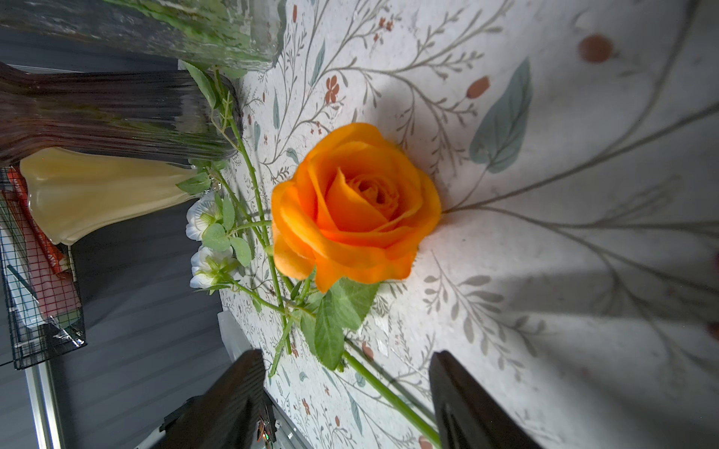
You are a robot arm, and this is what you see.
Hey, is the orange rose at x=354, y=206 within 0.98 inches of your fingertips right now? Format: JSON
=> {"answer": false}
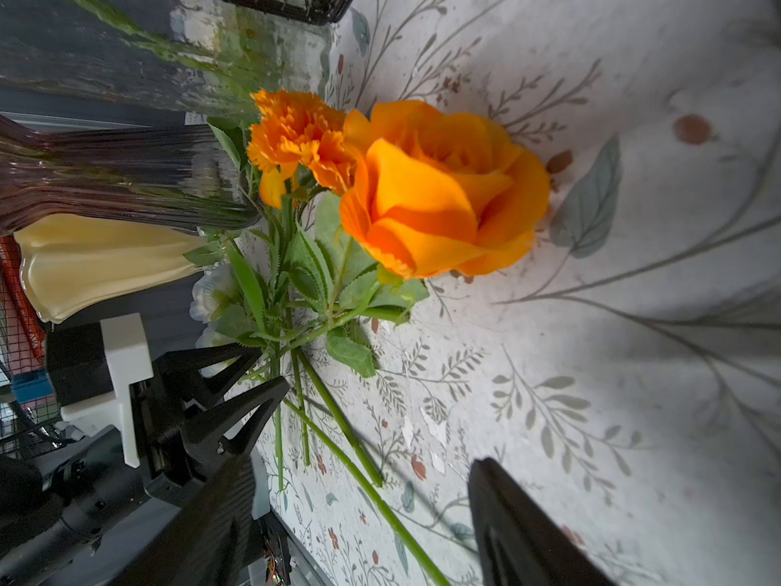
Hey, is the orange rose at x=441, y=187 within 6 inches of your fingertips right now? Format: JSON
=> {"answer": true}
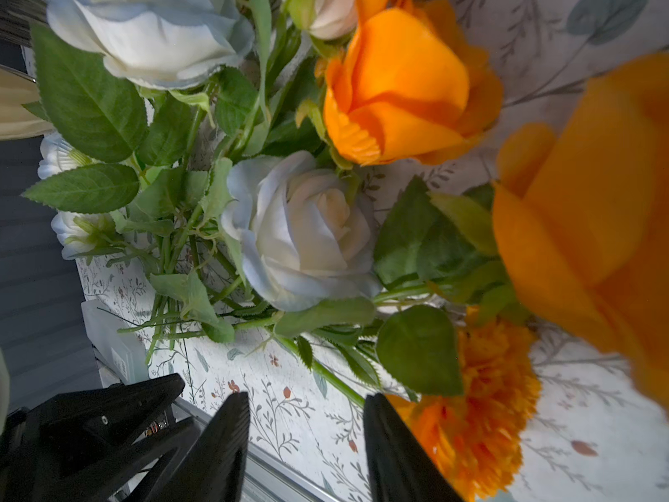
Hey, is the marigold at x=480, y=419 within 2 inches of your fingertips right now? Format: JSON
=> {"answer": false}
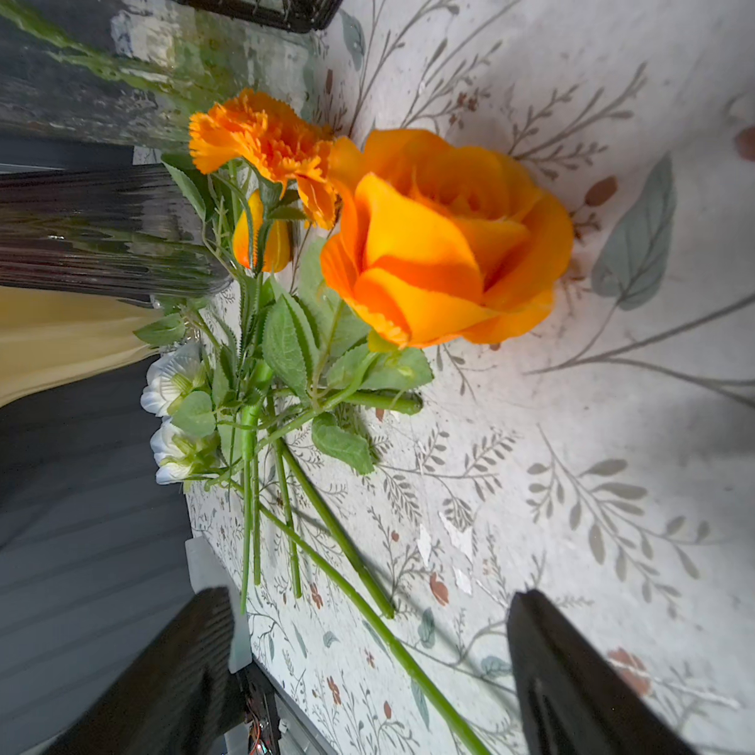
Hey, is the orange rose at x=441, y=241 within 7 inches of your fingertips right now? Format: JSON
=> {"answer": true}
